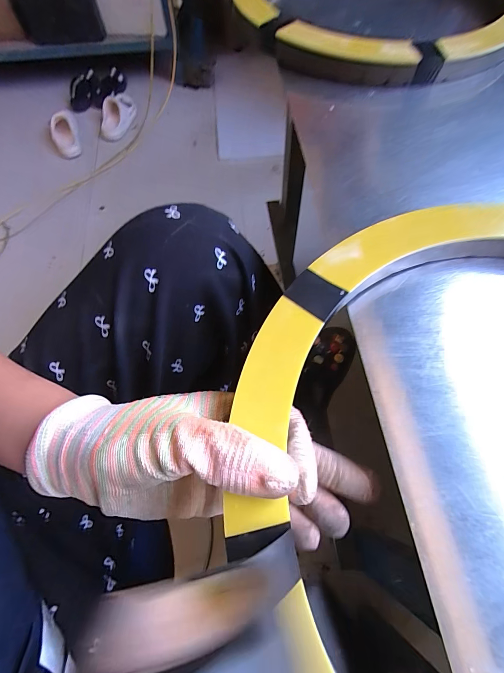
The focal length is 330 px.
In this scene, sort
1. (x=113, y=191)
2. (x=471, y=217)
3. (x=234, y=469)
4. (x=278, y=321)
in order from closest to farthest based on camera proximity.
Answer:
1. (x=234, y=469)
2. (x=278, y=321)
3. (x=471, y=217)
4. (x=113, y=191)

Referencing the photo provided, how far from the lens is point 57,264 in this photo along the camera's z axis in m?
1.15

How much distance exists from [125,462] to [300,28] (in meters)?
0.43

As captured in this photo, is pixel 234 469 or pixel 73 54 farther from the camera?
pixel 73 54

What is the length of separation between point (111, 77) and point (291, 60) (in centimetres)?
153.2

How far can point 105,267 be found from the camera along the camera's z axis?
245mm

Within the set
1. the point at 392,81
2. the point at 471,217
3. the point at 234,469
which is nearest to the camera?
the point at 234,469

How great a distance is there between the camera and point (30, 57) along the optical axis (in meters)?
1.33

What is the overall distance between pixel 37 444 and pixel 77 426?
0.074 ft

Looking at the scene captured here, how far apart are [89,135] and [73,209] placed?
15.33 inches

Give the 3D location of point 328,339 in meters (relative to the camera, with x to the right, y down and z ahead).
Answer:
(0.149, 0.008, 0.643)

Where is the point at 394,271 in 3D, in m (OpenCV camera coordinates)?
(0.100, -0.045, 0.231)

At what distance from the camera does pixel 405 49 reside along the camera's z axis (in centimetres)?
31.5

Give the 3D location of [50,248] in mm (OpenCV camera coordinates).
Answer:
(-730, -314, 1156)

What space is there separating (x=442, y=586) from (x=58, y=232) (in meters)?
1.39

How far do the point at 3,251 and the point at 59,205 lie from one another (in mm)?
259

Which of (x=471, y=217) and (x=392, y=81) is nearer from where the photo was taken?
(x=471, y=217)

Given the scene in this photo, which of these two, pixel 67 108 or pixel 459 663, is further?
pixel 67 108

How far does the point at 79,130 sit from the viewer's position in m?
1.35

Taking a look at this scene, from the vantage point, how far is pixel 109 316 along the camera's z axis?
242 mm

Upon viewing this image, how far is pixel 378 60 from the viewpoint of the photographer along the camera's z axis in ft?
1.04

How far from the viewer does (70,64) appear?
1.33m

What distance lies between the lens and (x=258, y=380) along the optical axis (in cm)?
17.9
